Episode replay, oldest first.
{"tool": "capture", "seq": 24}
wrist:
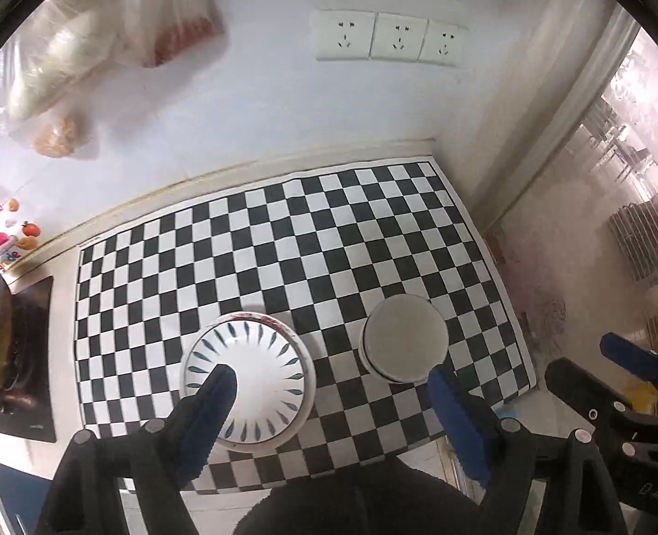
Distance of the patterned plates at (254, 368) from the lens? 0.380 metres
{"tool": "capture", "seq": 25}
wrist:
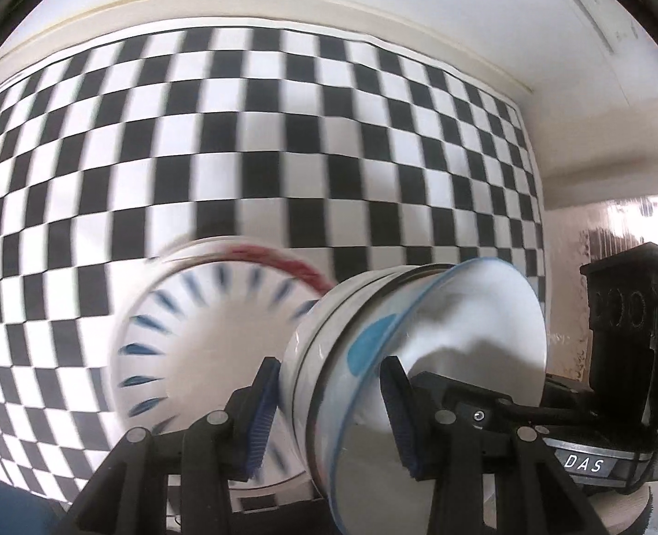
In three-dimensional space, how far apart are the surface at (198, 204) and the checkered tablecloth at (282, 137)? 0.091 metres
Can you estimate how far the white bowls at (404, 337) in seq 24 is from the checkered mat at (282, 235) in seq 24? 0.279 metres
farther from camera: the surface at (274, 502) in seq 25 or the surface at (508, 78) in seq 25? the surface at (508, 78) in seq 25
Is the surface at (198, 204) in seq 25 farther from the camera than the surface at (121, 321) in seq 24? no
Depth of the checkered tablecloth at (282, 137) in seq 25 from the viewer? 0.226 metres
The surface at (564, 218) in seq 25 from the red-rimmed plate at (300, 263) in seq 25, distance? 0.529 metres
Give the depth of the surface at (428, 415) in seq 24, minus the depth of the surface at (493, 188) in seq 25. 0.054 metres
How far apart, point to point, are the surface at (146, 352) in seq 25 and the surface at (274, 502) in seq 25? 0.190 metres
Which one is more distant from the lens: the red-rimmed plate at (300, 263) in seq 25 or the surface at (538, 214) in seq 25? the surface at (538, 214) in seq 25
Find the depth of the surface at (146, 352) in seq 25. 0.181 metres
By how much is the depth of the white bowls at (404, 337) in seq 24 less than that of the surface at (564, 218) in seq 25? 0.086 metres
